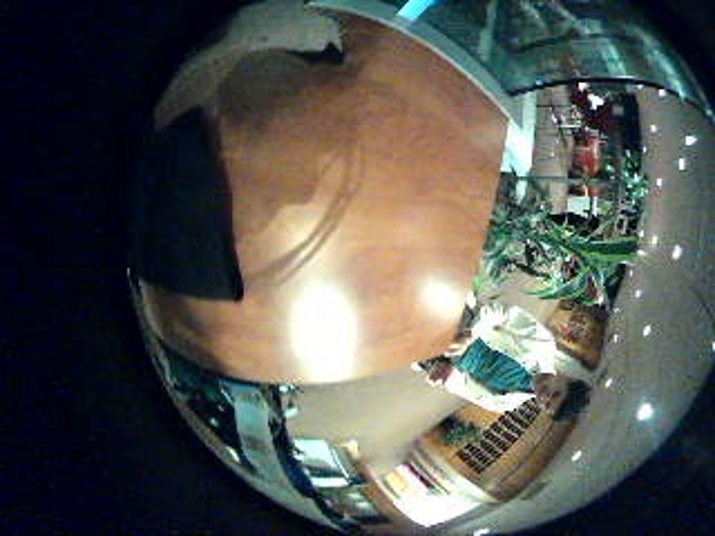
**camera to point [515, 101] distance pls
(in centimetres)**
About 71.9 cm.

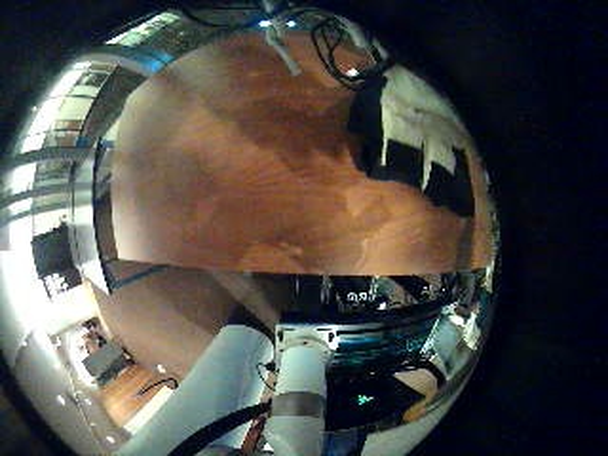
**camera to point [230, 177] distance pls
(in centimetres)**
About 18.7 cm.

